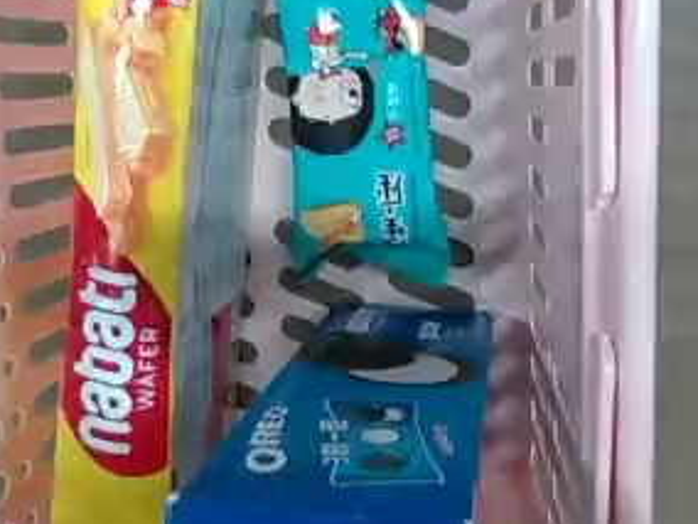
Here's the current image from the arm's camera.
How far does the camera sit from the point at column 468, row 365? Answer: Roughly 0.283m.
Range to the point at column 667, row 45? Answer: Roughly 0.323m.
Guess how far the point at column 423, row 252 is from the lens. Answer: Roughly 0.318m.
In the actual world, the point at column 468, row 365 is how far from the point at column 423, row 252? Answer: Roughly 0.050m.
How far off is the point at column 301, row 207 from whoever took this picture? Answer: Roughly 0.317m.
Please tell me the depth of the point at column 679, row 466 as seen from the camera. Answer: Roughly 0.351m.
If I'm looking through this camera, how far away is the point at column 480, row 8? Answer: Roughly 0.330m.
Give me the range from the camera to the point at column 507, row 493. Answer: Roughly 0.340m.
